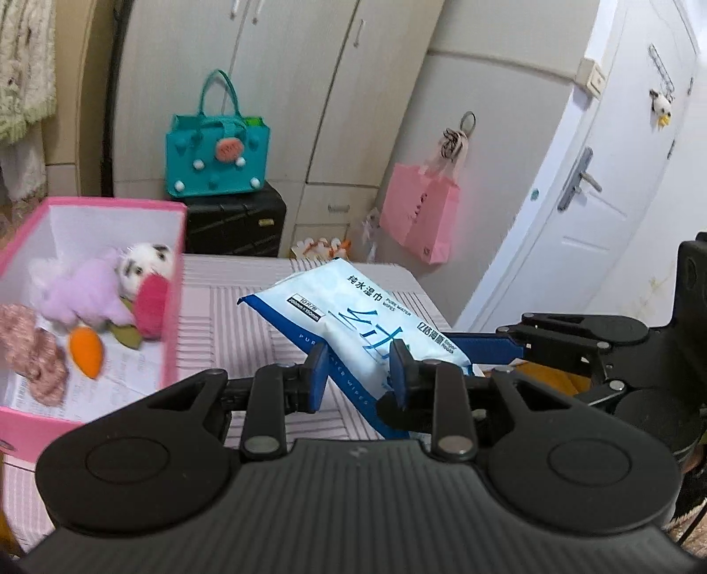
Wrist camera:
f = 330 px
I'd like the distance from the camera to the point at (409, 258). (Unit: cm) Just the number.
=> 124
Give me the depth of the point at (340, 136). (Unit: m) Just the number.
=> 1.15
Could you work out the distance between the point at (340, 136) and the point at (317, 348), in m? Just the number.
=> 1.15
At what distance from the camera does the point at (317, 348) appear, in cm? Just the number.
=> 14
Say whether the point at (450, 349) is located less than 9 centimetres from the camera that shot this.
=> No.
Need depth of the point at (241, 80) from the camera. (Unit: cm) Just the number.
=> 85
